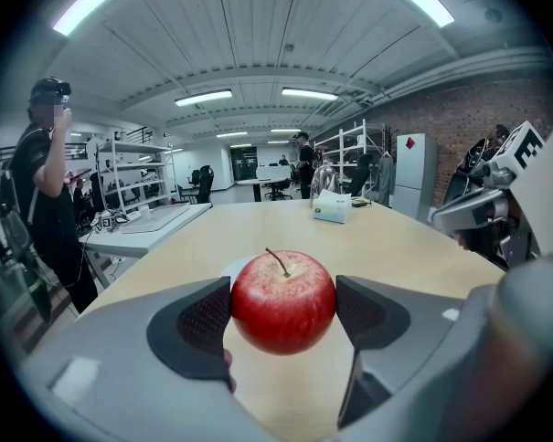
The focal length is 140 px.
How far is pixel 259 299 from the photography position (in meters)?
0.07

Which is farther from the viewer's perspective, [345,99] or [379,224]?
[345,99]

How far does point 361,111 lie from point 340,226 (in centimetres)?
420.4

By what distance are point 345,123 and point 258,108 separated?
276.6 cm

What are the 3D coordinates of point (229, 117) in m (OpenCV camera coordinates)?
(-1.414, -3.051, 3.367)

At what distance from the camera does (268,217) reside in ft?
1.93

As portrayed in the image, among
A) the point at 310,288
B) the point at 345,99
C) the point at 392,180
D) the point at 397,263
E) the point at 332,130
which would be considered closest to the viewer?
the point at 310,288

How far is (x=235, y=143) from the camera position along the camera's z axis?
4.47 meters

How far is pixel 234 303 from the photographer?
0.255ft

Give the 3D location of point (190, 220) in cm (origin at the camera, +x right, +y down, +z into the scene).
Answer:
(-43.2, 0.2, 63.5)

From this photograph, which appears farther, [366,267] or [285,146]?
[285,146]

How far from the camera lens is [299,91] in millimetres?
2013

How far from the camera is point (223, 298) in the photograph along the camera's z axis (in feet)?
0.25

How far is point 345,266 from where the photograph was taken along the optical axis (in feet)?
0.90

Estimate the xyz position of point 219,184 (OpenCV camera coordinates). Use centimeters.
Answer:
(-209.5, -131.4, 479.2)

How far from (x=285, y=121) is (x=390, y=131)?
346.1 centimetres

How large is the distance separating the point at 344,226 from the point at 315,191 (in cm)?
26.0

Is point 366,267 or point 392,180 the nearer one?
point 366,267

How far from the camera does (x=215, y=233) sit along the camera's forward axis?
0.47 meters

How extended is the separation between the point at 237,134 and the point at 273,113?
1570mm

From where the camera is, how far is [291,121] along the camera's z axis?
14.050 ft

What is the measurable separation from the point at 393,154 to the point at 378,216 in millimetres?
2617

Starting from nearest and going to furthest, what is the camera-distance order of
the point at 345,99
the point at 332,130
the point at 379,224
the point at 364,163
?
1. the point at 379,224
2. the point at 364,163
3. the point at 345,99
4. the point at 332,130
